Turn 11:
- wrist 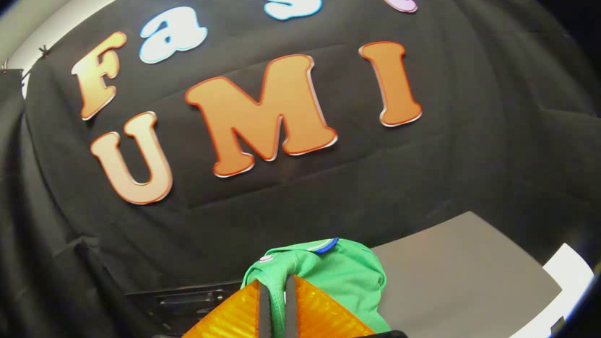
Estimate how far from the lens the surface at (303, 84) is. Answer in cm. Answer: 61 cm
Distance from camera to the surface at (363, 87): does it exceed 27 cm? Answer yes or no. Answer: yes
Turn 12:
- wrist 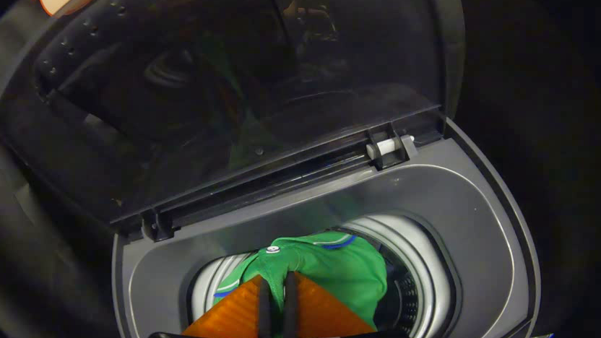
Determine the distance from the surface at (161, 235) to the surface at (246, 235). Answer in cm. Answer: 8 cm
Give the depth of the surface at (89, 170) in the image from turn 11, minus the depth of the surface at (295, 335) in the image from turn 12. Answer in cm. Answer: 52 cm
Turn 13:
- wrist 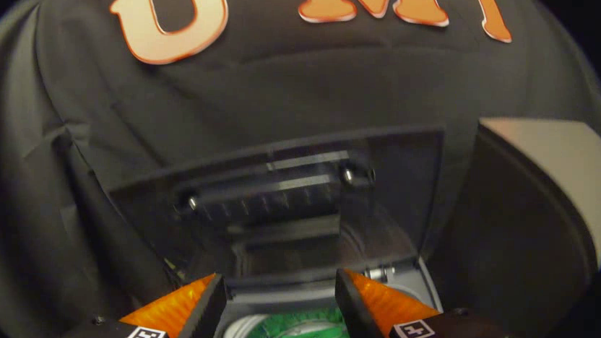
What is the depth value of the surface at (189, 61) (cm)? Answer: 43 cm
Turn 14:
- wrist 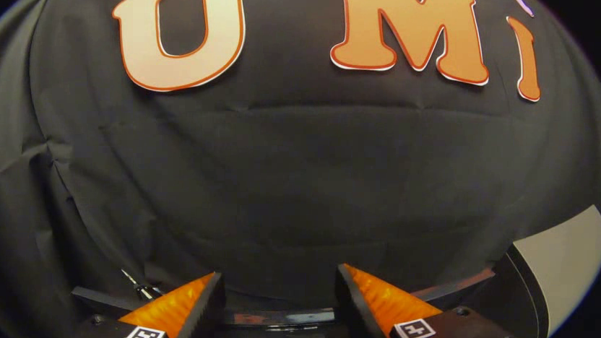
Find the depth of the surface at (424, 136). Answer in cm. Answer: 41 cm
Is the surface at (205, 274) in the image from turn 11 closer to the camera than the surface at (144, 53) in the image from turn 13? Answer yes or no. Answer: no
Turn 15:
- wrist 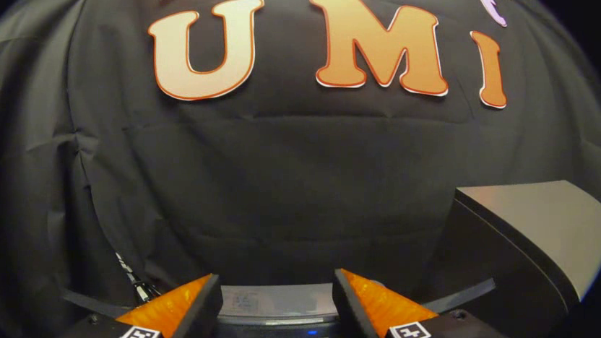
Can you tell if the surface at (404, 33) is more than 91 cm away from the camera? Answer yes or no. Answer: no
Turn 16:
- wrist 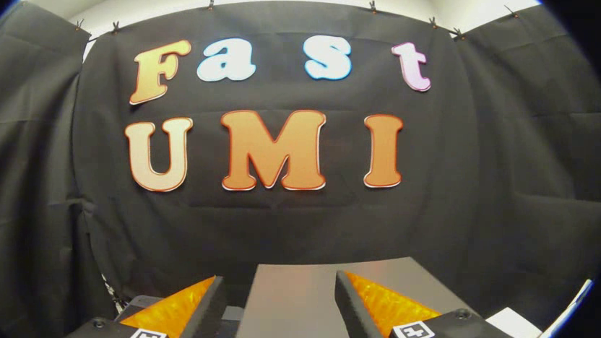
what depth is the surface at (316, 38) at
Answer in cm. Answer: 79 cm
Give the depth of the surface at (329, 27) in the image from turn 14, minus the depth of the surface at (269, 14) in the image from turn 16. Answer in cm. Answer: -45 cm
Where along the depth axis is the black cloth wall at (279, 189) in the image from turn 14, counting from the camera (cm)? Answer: 47 cm
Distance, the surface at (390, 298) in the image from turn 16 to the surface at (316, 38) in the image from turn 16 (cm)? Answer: 97 cm
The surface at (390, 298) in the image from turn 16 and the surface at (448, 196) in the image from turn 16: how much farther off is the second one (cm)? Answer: 73 cm
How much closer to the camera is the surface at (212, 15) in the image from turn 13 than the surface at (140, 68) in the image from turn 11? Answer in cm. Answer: 17 cm
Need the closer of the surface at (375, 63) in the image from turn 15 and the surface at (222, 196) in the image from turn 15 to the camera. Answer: the surface at (375, 63) in the image from turn 15
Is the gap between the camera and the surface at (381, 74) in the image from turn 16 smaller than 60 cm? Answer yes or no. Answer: no
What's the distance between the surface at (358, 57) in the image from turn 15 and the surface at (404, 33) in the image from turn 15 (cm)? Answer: 17 cm
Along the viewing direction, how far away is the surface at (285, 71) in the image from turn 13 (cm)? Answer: 46 cm
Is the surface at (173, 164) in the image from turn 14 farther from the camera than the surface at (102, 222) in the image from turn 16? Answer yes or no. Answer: no
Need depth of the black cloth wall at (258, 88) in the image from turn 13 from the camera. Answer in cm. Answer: 48 cm
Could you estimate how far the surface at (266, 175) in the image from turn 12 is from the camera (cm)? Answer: 19 cm
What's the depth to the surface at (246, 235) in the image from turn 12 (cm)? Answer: 19 cm
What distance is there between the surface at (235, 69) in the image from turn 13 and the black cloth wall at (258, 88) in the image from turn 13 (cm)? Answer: 7 cm
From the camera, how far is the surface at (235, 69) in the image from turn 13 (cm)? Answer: 45 cm
